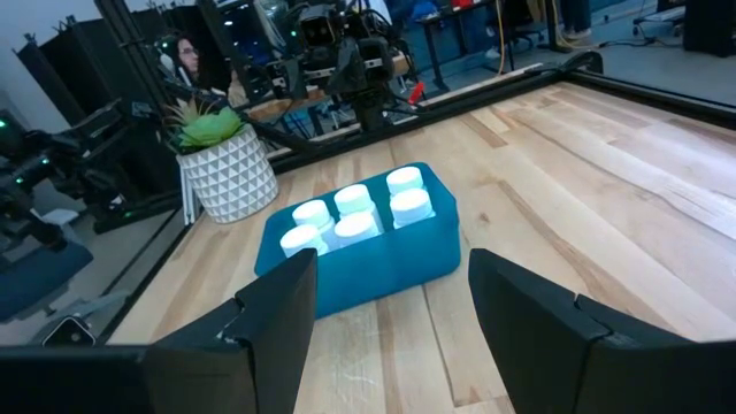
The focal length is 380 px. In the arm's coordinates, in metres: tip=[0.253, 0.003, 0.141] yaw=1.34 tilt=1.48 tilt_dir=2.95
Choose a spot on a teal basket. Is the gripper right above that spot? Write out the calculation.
Teal basket: pixel (405, 258)
Going straight down, the gripper lands: below the image
Error right in the image ≈ -0.020 m
Error up in the image ≈ 0.171 m
Image right, in the arm's axes = (cos(yaw), sin(yaw)) = (cos(1.34), sin(1.34)) = (0.229, 0.973)
Image up, in the arm's axes = (-sin(yaw), cos(yaw)) = (-0.973, 0.229)
Move = error right × image right + error up × image up = -0.020 × (0.229, 0.973) + 0.171 × (-0.973, 0.229) = (-0.171, 0.020) m
Goal = tip + move = (0.253, 0.003) + (-0.171, 0.020) = (0.082, 0.023) m
Length of the move = √((-0.171)² + 0.020²) = 0.172 m
Lined up (within 0.02 m)? 0.172 ≥ 0.02, so no
